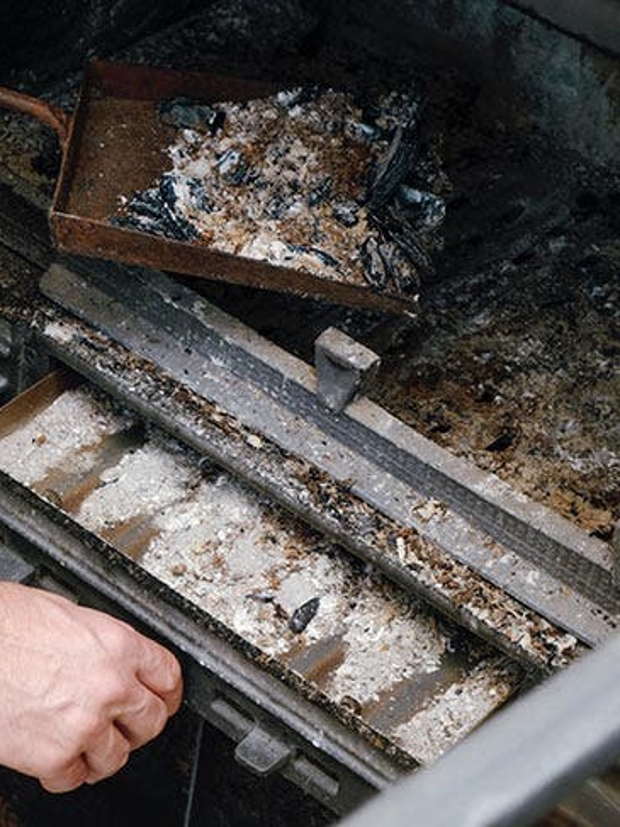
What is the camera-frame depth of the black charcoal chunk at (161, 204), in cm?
224.8
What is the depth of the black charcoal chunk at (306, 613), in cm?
203.9
